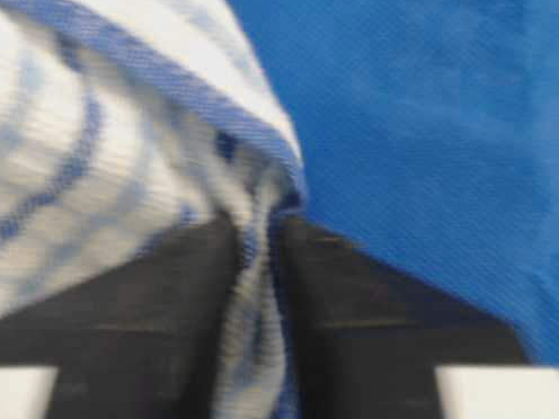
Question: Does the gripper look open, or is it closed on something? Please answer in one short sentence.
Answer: It looks closed, with the striped cloth pinched between its dark fingers.

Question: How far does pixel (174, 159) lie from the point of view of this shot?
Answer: 5.6 inches

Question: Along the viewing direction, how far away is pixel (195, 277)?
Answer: 4.6 inches

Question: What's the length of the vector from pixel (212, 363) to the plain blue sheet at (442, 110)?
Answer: 3.4 inches

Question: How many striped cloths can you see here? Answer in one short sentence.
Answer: There is one striped cloth.

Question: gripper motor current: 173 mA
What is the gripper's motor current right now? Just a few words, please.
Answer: 173 mA

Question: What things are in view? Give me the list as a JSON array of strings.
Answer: ["white cloth with blue stripes", "plain blue surface", "dark gripper fingers"]

